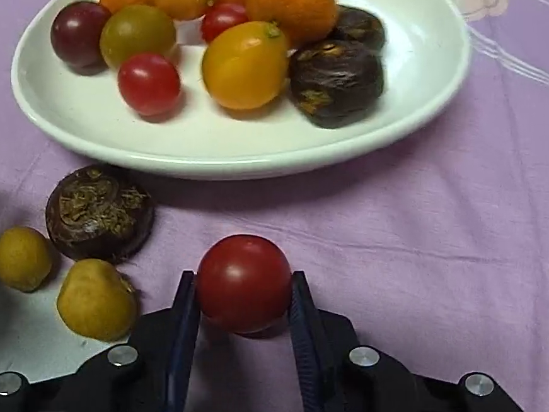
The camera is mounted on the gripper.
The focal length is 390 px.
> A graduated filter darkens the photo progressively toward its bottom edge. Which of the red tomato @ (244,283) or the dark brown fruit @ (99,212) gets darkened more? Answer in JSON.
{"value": "the red tomato"}
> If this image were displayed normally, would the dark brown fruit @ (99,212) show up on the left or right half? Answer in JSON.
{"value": "left"}
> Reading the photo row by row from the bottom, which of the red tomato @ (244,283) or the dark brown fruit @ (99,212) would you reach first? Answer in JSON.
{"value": "the red tomato"}
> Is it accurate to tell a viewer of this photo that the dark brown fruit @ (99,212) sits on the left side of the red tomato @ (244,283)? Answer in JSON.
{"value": "yes"}
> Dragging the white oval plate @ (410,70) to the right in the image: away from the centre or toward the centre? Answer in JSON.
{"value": "away from the centre"}
